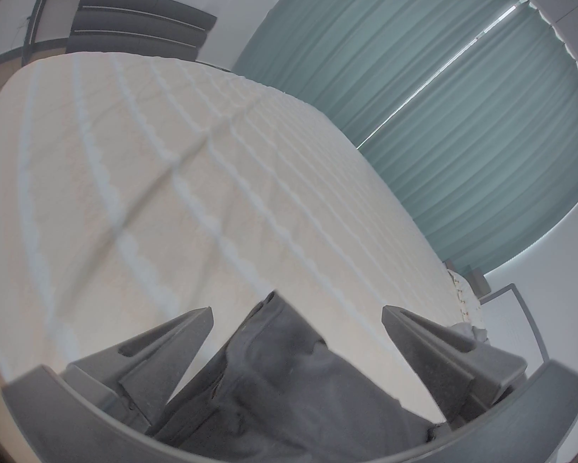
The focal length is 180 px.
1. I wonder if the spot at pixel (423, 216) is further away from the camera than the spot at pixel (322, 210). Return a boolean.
true
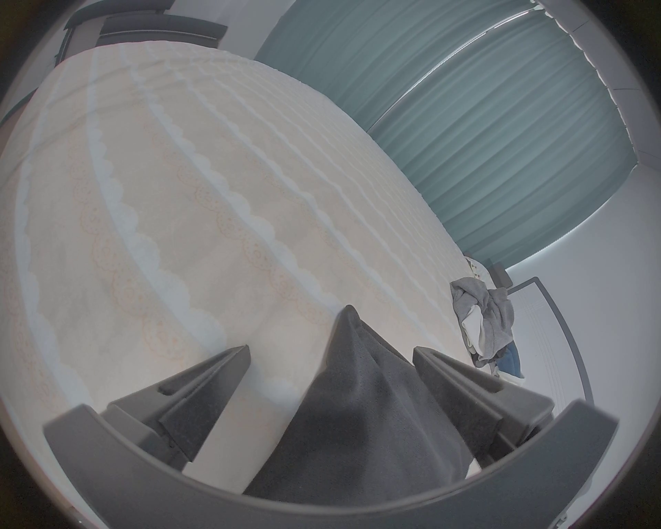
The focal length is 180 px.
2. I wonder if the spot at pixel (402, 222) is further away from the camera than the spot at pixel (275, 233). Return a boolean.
true
